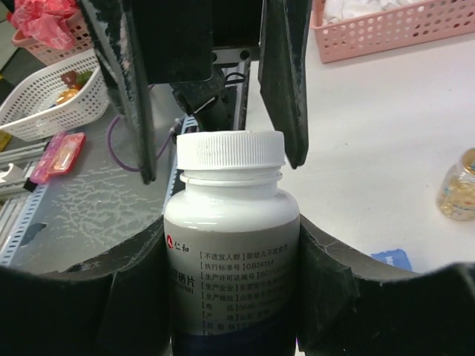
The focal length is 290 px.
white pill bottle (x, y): 230,245
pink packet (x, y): 58,154
